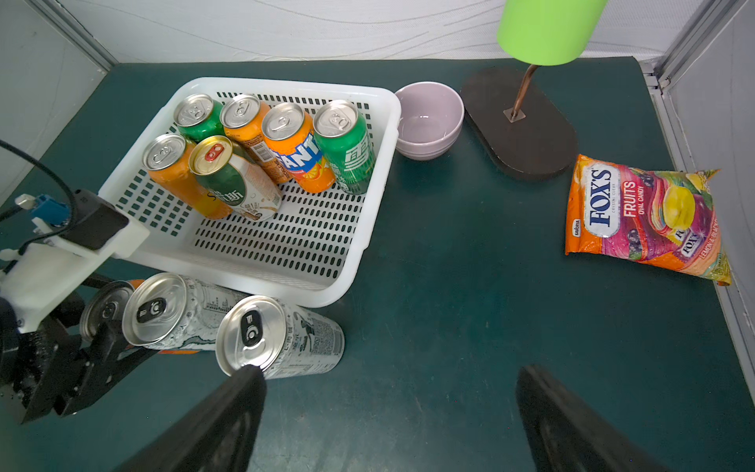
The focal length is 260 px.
How far must the jaws travel forward to reach the level of the bright green can at pixel (x=342, y=135)?
(A) 52.1 centimetres (B) 25.4 centimetres (C) 12.4 centimetres
Answer:
(B)
So is the orange can at pixel (x=287, y=122) closer to the fingertips, or the white Monster can at pixel (x=273, y=335)?
(A) the white Monster can (B) the orange can
Answer:
(A)
Horizontal alignment with the bright green can at pixel (x=342, y=135) requires moving which way, left or right?
(A) left (B) right
Answer:
(A)
From the hand camera, give the bright green can at pixel (x=342, y=135)'s vertical offset from the gripper centerline.
(A) 4.4 centimetres down (B) 4.4 centimetres up
Answer:
(B)
left or right of the gripper, the basket at pixel (x=292, y=256)?
(A) right (B) left
Answer:
(B)
tcp to the basket at pixel (x=292, y=256) along the approach axis, how far
(A) 25.9 centimetres (B) 40.7 centimetres
Answer:
(A)
